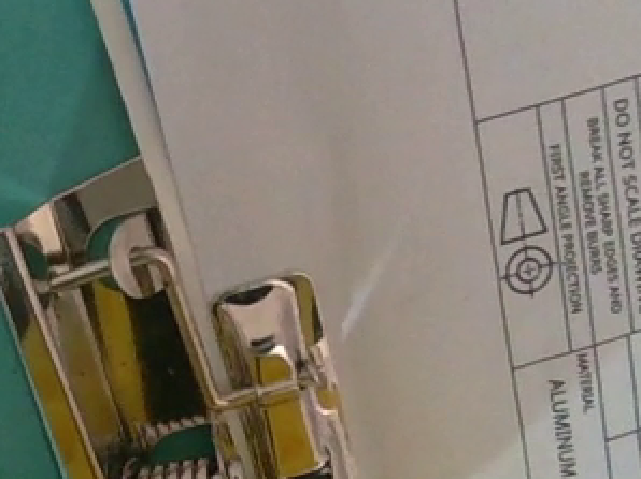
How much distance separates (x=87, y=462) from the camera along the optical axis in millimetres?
77

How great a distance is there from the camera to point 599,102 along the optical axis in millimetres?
89

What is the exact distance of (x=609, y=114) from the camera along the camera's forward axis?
9.0cm

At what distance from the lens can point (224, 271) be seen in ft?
0.260

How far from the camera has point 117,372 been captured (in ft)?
0.255

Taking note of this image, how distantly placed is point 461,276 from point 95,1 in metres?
0.045

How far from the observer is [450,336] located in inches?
3.52

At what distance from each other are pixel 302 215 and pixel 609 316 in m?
0.037

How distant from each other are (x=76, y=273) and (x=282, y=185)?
21 millimetres

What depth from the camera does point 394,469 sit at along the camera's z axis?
91mm

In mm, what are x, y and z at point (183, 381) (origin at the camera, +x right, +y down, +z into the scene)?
(-13, 14, 79)

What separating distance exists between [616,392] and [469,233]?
2.7cm

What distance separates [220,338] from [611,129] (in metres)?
0.045

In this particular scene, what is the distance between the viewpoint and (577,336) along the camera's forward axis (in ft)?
0.309

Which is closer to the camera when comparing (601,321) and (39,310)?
(39,310)

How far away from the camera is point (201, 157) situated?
77 mm

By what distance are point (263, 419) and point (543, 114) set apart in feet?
0.133

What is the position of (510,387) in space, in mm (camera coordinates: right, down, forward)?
(20, 16, 93)

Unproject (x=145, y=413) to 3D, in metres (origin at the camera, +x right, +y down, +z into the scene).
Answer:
(-0.017, 0.017, 0.079)
